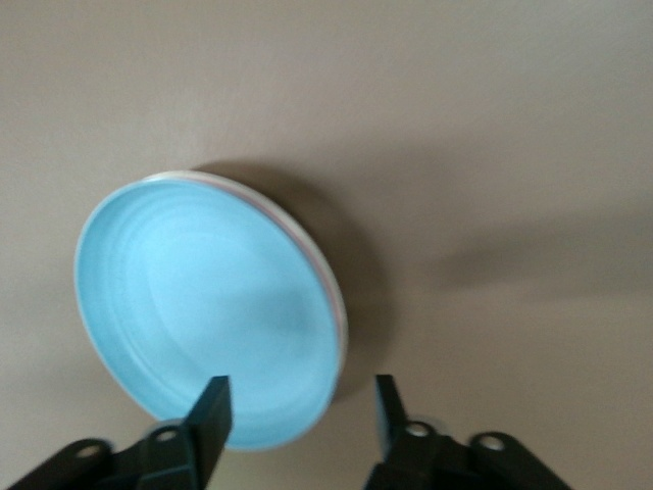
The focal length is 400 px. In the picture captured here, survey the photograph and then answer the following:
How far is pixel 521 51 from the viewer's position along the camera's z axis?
184mm

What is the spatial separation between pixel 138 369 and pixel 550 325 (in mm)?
279

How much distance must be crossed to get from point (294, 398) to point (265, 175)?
0.148 meters

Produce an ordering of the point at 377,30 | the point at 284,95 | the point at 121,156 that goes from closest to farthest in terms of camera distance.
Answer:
the point at 377,30, the point at 284,95, the point at 121,156

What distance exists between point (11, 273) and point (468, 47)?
406 millimetres

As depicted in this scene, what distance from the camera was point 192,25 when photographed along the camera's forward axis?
22.5 centimetres

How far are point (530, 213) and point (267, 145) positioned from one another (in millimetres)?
153

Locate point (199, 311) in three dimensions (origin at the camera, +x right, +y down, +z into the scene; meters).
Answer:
(-0.089, 0.045, 0.271)

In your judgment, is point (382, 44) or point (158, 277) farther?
point (158, 277)

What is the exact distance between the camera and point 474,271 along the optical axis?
9.02 inches

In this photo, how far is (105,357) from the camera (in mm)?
282

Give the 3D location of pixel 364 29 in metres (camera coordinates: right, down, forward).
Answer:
(0.018, -0.111, 0.201)

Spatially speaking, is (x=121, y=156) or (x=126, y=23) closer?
(x=126, y=23)

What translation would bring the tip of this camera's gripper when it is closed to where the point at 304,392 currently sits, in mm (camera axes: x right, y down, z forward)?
(-5, 36, 95)

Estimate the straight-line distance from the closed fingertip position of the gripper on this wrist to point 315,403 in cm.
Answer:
9.9

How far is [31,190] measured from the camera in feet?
1.020

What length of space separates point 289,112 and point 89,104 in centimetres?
14.5

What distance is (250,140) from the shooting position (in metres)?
0.240

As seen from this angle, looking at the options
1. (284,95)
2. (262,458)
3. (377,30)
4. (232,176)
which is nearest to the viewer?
(377,30)

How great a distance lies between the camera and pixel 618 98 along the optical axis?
17.9cm

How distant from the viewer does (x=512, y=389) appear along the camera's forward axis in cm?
25.0

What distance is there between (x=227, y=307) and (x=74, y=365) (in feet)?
0.687

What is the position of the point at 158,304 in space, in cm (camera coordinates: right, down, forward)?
(-12.1, 4.1, 27.9)

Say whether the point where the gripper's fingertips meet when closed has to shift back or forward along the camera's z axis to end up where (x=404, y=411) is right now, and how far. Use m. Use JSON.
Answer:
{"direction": "back", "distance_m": 0.038}

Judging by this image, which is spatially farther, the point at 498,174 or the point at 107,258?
the point at 107,258

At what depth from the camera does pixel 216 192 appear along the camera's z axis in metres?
0.223

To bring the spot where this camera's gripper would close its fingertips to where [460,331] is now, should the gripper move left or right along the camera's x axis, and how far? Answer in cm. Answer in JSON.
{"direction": "right", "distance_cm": 9.3}
